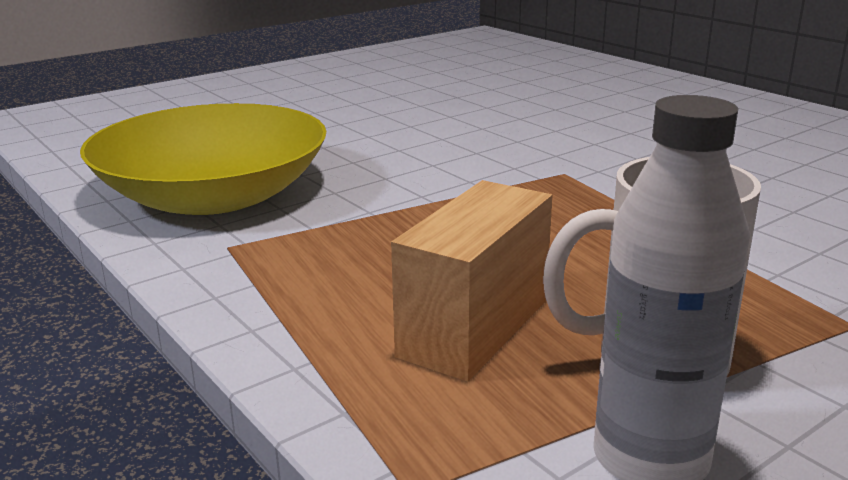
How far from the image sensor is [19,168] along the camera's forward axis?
29.03 inches

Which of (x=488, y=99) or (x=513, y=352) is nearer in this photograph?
(x=513, y=352)

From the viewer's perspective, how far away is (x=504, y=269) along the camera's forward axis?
450mm

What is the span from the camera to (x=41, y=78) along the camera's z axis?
164.96 inches

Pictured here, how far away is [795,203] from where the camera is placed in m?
0.65

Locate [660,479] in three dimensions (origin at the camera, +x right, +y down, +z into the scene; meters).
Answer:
(0.101, 0.103, 0.365)

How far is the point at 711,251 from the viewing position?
31.9cm

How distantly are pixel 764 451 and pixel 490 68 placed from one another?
0.71m

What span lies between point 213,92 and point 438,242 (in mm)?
594

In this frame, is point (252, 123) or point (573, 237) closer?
point (573, 237)

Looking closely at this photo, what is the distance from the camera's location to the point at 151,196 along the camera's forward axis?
1.955 feet

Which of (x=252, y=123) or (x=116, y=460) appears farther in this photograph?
(x=116, y=460)

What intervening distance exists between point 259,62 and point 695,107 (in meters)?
4.31

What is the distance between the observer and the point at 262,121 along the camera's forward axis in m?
0.74

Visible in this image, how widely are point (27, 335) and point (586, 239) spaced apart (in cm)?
179.3

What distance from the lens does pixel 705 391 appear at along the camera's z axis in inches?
13.72

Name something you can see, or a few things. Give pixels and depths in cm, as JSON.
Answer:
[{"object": "block", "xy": [469, 277], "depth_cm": 41.5}, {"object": "bottle", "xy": [672, 298], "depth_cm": 32.8}]

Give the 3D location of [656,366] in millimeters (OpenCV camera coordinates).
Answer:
(93, 51, 343)
